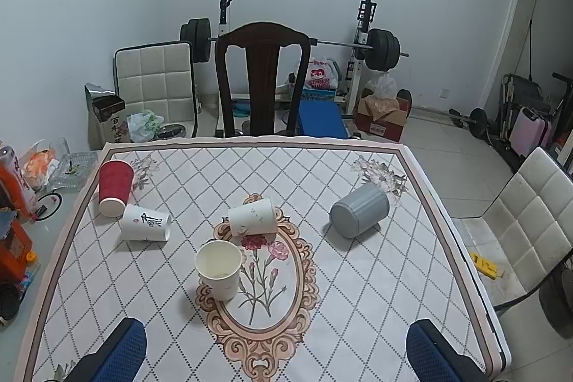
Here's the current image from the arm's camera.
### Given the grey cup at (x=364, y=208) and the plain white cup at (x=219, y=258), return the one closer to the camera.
the plain white cup

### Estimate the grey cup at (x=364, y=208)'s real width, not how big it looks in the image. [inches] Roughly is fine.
3 in

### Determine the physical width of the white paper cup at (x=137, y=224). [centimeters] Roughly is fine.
6 cm

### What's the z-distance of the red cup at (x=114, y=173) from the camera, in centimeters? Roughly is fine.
63 cm

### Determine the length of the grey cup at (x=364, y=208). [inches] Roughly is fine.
5 in

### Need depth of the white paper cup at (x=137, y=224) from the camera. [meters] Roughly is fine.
0.56 m

